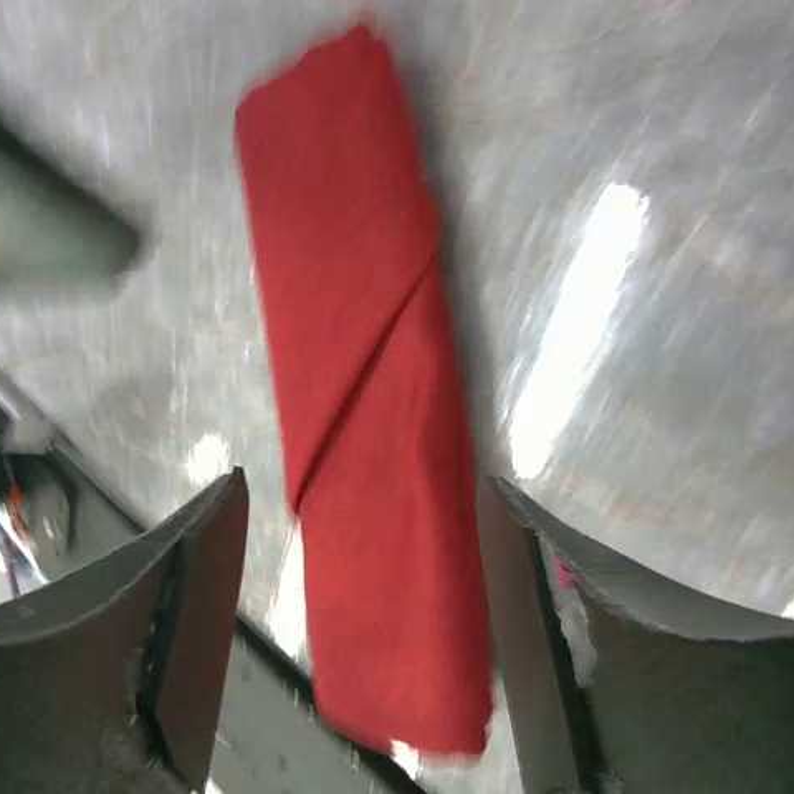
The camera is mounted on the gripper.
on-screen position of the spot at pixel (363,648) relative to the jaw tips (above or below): below
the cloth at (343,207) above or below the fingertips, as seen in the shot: above
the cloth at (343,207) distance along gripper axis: 13 centimeters
